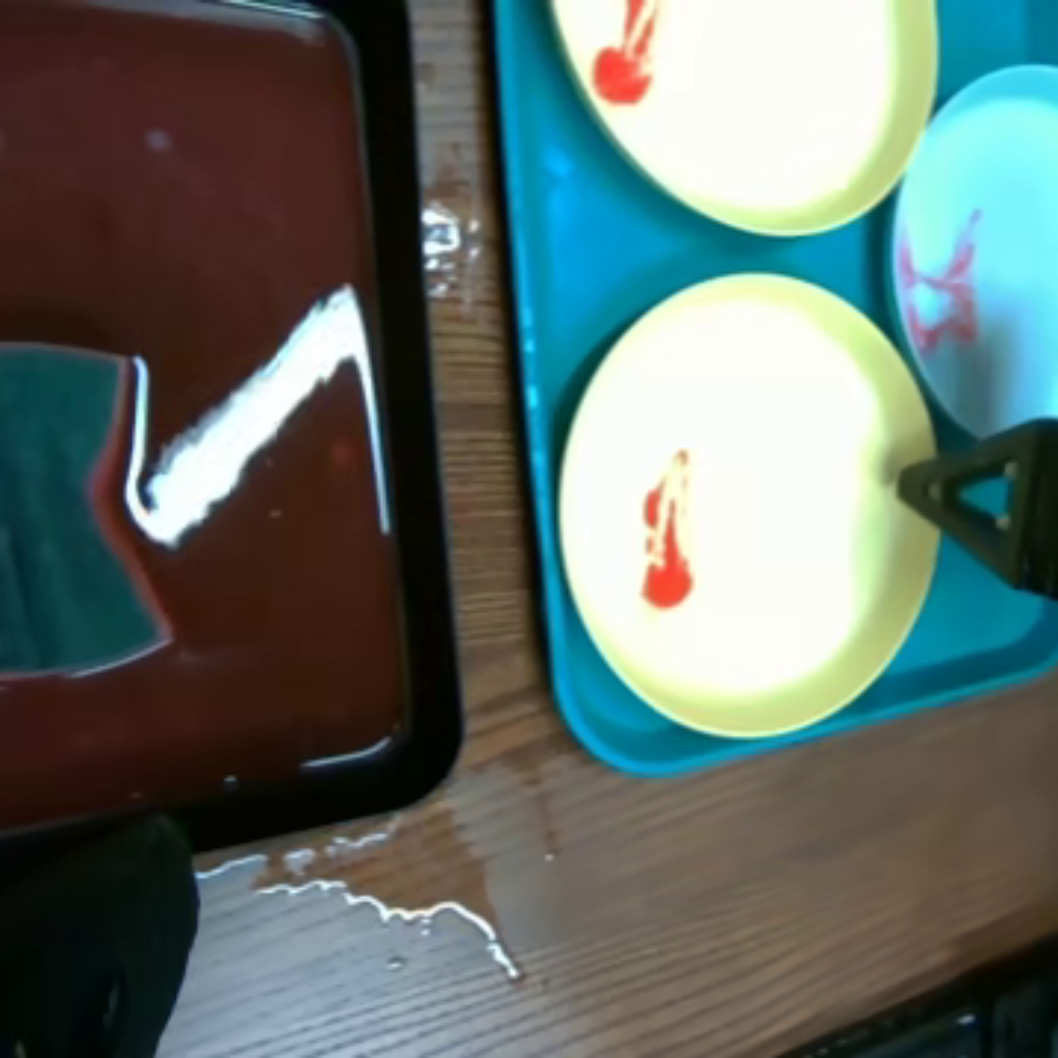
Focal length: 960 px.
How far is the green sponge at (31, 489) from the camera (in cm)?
28.0
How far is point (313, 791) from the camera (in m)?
0.319
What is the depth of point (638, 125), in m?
0.369
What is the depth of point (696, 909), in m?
0.404
